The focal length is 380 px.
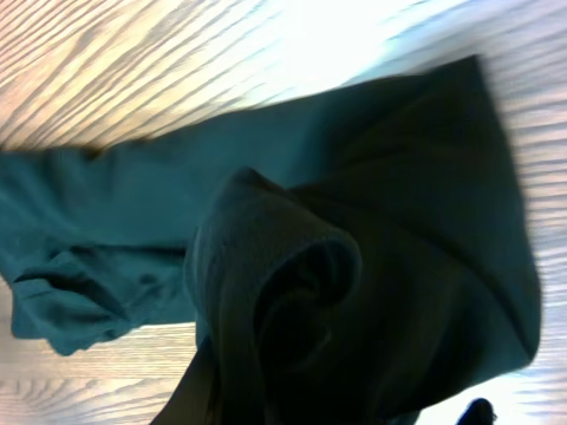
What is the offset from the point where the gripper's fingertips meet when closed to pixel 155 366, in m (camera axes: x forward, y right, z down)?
(0.250, -0.109, 0.109)

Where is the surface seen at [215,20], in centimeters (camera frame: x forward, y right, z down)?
(20.8, -3.8, -10.6)

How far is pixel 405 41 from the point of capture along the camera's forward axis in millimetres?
190

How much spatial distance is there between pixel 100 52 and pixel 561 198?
27.1 centimetres

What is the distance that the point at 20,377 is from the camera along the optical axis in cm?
43.2

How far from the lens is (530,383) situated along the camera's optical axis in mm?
246

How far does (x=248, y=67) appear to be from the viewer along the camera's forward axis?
0.21 meters

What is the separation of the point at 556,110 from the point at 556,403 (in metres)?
0.18

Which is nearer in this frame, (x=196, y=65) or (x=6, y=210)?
(x=196, y=65)

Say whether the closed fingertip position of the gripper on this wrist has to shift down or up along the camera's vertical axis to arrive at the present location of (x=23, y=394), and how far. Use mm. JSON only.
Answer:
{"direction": "down", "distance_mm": 197}

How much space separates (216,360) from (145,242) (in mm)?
194

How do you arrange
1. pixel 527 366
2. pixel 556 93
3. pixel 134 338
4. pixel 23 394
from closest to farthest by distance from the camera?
pixel 556 93 < pixel 527 366 < pixel 134 338 < pixel 23 394

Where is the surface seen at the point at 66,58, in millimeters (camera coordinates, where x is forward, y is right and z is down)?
(241, -145, -104)

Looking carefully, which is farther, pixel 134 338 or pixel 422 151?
pixel 134 338

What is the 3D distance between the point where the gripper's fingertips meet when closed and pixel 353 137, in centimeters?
13.7

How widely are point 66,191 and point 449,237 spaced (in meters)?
0.24

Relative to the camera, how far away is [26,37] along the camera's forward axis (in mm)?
243

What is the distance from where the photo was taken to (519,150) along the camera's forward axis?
197 millimetres

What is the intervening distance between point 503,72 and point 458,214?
0.07m

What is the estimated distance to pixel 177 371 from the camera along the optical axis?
338 mm

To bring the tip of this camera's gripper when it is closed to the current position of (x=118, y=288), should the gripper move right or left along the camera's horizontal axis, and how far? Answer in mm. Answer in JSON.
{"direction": "left", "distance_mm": 108}

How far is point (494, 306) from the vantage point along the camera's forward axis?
8.05 inches

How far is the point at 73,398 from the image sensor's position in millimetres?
412

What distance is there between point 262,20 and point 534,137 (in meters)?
0.14

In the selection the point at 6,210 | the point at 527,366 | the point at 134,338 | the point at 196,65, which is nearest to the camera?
the point at 196,65

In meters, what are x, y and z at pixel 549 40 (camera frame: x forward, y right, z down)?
(0.177, 0.114, -0.074)

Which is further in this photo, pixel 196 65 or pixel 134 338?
pixel 134 338
